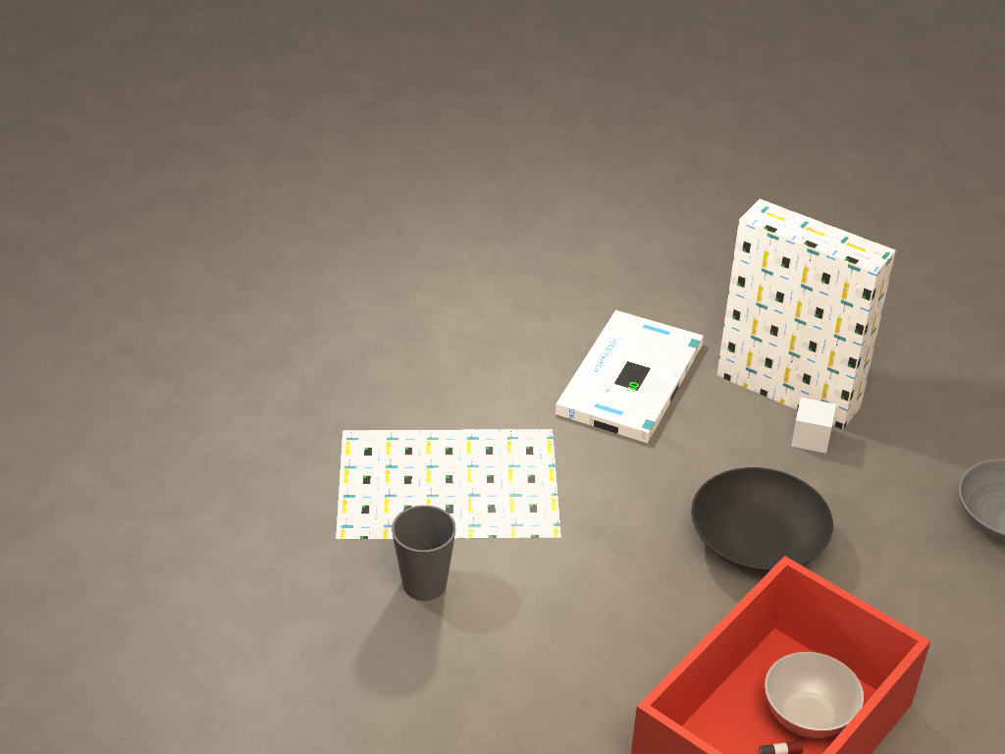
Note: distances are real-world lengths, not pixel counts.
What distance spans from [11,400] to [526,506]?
2.504 feet

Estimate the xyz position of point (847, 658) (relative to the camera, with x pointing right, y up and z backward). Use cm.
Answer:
(41.9, -34.2, -198.0)

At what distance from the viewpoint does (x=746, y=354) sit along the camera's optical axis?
2.354 m

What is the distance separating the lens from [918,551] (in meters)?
2.153

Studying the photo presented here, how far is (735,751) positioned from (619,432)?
0.551 meters

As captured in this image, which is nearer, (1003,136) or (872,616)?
(872,616)

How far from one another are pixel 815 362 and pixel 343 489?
2.237 feet

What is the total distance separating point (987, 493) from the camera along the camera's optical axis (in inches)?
87.54

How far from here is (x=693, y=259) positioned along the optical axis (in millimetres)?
2625

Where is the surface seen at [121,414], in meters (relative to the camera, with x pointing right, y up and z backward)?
(-0.543, -0.054, -2.319)

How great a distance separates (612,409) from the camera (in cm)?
231.7

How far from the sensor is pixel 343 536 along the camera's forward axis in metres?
2.150

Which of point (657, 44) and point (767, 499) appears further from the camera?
point (657, 44)

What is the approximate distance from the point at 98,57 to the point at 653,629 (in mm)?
1668

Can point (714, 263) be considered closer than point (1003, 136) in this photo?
Yes

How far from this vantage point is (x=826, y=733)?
6.159 ft

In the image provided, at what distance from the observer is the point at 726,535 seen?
216.1 centimetres
